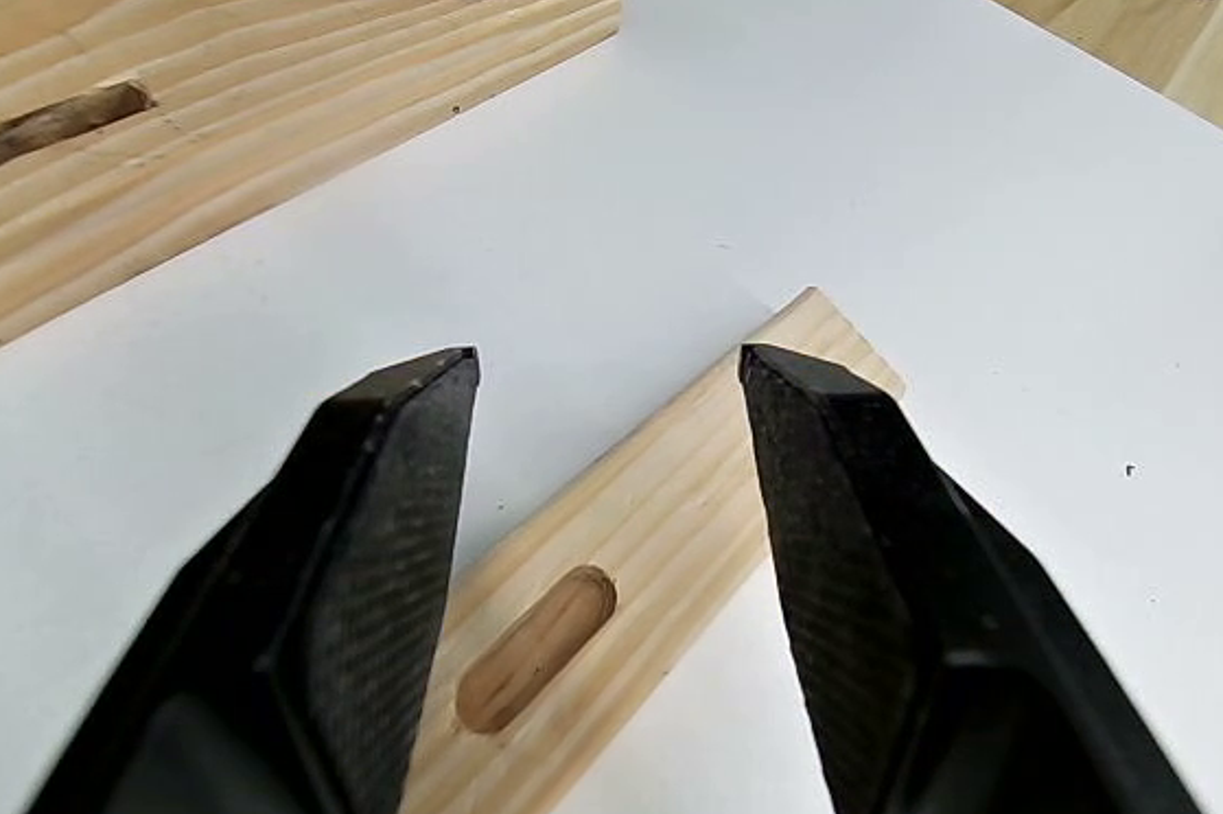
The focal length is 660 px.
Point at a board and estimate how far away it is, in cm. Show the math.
Position in the image: (567, 626)
Endpoints: (504, 543), (662, 678)
Size in pixels = √((662 - 504)² + (678 - 543)²) = 208 px
Actual size ≈ 3.8 cm
Distance from the camera = focal length · actual size / size in pixels = 660 · 3.8 / 208 = 12.1 cm
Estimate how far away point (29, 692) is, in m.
0.11
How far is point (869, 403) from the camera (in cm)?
7.3
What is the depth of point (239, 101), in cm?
17.3
